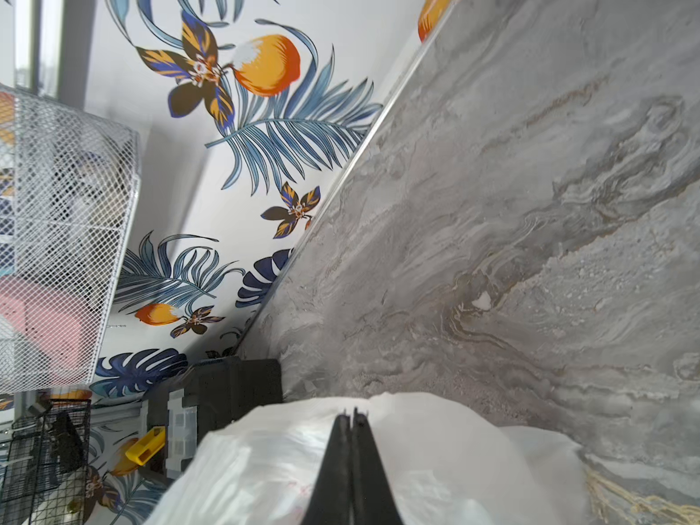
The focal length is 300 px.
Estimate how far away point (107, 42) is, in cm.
31.6
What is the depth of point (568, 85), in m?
0.299
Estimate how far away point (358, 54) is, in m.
0.440
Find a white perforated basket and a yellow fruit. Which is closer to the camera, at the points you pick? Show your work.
White perforated basket: at (59, 158), depth ≈ 33.3 cm
Yellow fruit: at (267, 62), depth ≈ 39.5 cm
Depths: 33.3 < 39.5
Closer to the camera: white perforated basket
